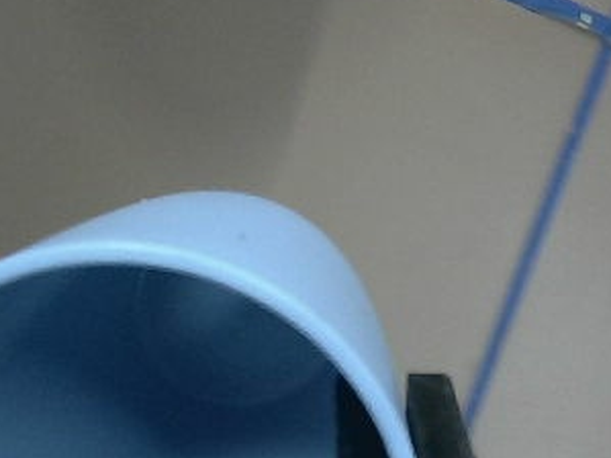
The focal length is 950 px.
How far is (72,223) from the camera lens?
0.275 m

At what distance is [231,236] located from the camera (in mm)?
151

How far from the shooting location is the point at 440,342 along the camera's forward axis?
1.227 ft

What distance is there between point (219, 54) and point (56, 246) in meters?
0.165

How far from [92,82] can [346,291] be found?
125mm

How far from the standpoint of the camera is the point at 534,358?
1.343 feet

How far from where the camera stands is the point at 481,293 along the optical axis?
1.242ft

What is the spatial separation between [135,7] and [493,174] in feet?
0.524

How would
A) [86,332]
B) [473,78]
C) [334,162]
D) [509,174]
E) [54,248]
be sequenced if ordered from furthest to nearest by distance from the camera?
[509,174] → [473,78] → [334,162] → [86,332] → [54,248]

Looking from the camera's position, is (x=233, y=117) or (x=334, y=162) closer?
(x=233, y=117)

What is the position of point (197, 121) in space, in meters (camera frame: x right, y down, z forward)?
(-0.033, -0.032, 0.286)

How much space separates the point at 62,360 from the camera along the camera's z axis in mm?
198

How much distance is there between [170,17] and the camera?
27.0 centimetres

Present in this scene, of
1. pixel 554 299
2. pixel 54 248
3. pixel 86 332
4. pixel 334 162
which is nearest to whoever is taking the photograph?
pixel 54 248

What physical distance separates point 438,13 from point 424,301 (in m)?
0.109

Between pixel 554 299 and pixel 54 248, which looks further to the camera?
pixel 554 299

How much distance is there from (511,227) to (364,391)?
0.261 meters

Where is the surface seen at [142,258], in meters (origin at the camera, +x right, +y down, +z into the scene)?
(-0.022, 0.004, 0.128)

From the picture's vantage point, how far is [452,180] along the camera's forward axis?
1.150ft

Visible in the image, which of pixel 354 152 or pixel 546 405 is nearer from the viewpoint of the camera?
pixel 354 152

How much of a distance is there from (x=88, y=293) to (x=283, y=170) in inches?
4.33

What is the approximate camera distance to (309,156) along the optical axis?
312 mm

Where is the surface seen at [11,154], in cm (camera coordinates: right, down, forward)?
(-8.0, -2.0, 25.9)
